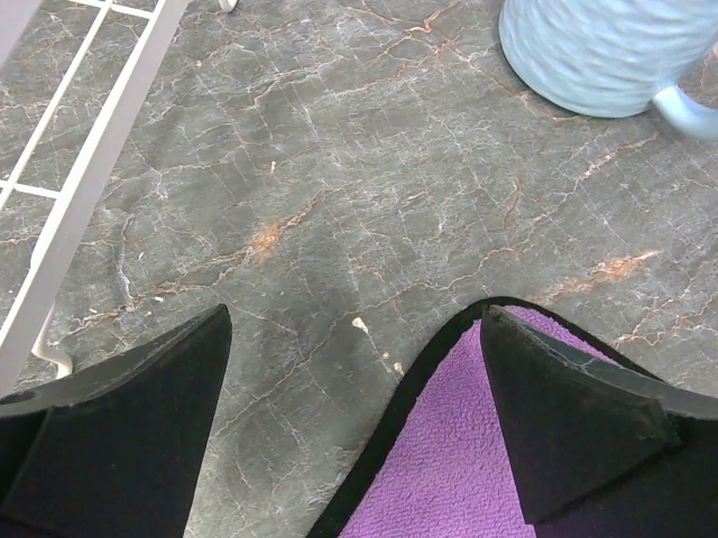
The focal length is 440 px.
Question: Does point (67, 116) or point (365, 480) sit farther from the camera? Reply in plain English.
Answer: Of point (67, 116) and point (365, 480), the one with the larger depth is point (67, 116).

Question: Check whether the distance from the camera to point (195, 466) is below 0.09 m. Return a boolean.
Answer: False

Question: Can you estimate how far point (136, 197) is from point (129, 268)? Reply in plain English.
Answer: The 3D distance between point (129, 268) and point (136, 197) comes to 0.034 m.

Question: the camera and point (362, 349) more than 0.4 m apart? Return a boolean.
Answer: False

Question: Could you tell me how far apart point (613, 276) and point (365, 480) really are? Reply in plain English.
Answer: The distance separating point (613, 276) and point (365, 480) is roughly 0.145 m.

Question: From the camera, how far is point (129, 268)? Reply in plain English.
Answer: From the lens, point (129, 268) is about 0.187 m away.

